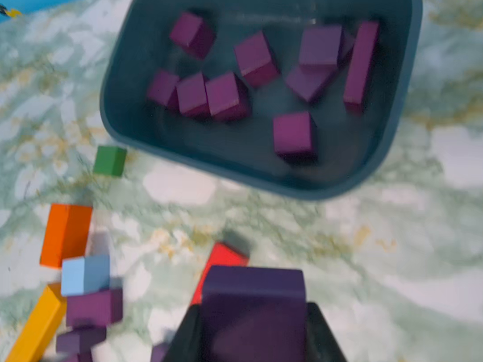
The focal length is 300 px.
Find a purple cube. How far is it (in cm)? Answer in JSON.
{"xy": [253, 52], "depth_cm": 25.6}
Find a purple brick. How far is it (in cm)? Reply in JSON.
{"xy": [253, 300], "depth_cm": 8.3}
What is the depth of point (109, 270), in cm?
30.1
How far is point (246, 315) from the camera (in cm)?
8.3
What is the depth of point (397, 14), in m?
0.21
